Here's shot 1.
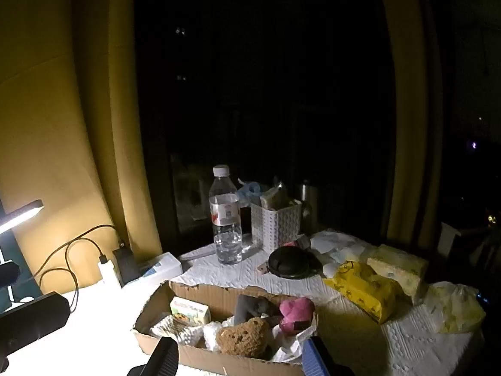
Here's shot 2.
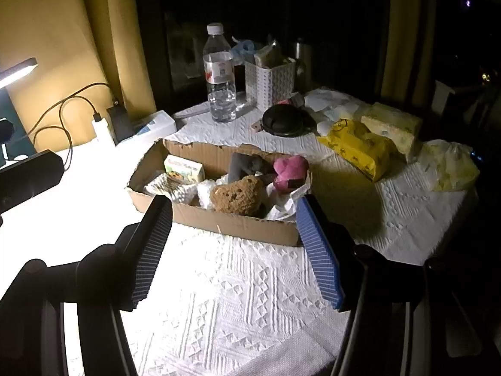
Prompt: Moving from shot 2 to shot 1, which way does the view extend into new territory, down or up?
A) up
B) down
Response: A

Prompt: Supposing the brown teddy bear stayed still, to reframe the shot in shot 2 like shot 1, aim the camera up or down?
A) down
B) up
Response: B

